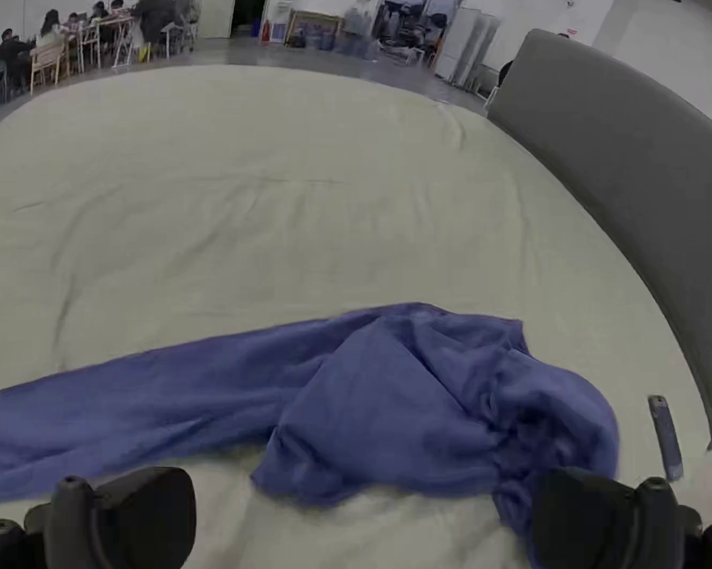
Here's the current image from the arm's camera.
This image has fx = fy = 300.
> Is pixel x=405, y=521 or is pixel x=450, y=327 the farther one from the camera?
pixel x=450, y=327
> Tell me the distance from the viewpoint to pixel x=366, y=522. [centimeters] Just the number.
16.3
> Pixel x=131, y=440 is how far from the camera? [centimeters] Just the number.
15.7
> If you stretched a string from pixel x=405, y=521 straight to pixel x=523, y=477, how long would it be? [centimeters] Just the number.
10.8
